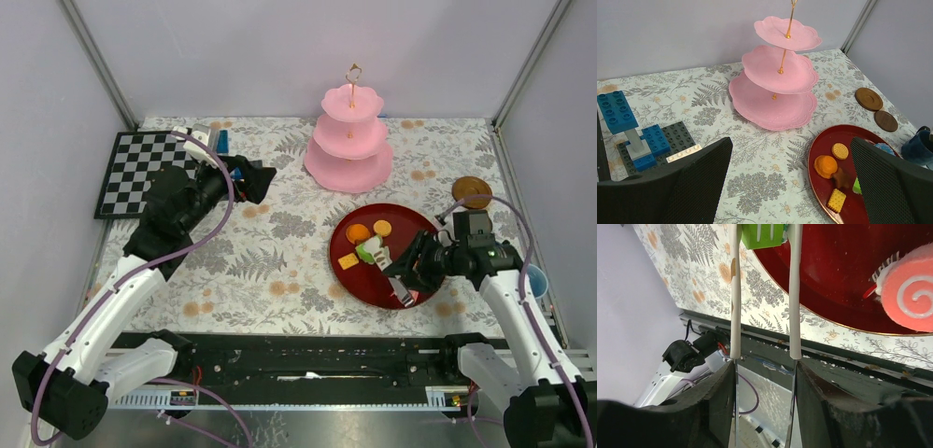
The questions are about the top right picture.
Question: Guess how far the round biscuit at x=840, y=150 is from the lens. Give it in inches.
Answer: 21.5 inches, roughly.

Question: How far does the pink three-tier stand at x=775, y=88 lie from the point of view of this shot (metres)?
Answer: Around 0.480 metres.

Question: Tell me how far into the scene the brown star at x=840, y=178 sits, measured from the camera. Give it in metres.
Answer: About 0.488 metres from the camera.

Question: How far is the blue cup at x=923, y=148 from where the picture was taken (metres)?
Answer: 0.558 metres or so.

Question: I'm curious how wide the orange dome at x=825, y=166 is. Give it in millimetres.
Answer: 58 millimetres

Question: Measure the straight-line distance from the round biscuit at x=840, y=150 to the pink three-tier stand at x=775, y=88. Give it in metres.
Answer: It's about 0.243 metres.

